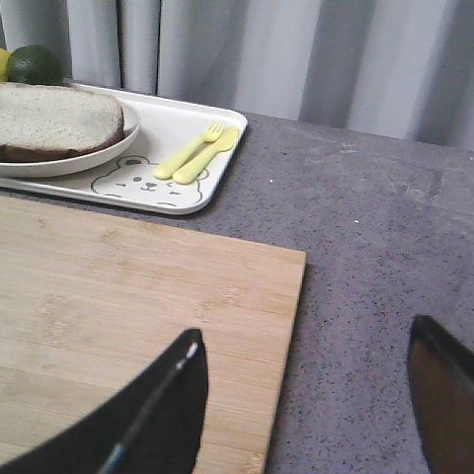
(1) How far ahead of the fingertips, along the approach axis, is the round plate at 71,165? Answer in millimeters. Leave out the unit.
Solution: 379
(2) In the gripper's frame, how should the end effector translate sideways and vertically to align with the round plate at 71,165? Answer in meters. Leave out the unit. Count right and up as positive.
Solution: [-0.236, -0.044]
